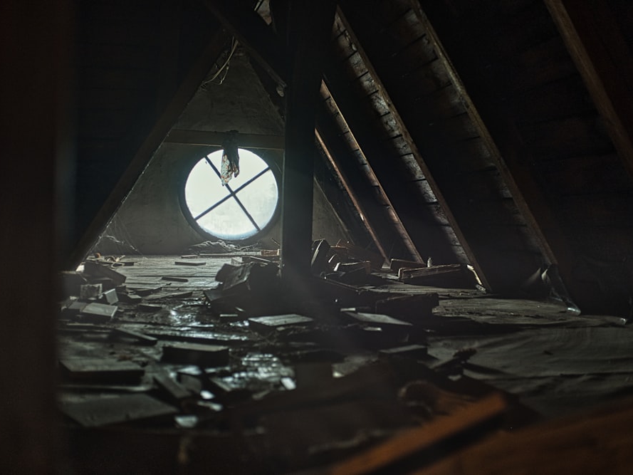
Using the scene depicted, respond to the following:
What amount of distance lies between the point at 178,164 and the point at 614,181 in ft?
20.1

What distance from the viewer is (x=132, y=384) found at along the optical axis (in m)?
1.52

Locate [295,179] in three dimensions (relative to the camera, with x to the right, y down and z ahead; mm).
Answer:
(-126, -346, 2967)

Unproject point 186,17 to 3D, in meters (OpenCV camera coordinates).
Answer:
(-0.77, -1.32, 3.00)

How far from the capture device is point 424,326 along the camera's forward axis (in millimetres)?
2480

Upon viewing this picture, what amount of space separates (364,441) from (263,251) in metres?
5.58

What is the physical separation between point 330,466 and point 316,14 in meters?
2.29

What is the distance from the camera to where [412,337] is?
7.38 feet

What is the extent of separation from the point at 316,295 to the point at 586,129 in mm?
1717

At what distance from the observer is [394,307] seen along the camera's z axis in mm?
2694

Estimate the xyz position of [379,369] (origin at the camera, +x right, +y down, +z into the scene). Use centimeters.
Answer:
(20, 42, 157)

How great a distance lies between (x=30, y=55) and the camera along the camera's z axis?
51 cm

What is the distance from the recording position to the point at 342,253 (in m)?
5.44

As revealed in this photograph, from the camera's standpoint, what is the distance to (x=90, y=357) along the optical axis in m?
1.82

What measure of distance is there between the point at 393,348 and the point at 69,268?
2511 mm

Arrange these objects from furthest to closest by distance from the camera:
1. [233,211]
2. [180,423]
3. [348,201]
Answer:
1. [233,211]
2. [348,201]
3. [180,423]

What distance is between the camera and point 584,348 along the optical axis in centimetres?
208

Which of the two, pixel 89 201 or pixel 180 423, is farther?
pixel 89 201

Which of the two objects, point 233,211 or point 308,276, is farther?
point 233,211

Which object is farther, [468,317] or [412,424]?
[468,317]

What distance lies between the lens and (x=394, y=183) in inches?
168

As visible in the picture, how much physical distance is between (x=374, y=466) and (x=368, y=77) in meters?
3.31

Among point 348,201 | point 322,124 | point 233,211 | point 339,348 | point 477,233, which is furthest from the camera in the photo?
point 233,211
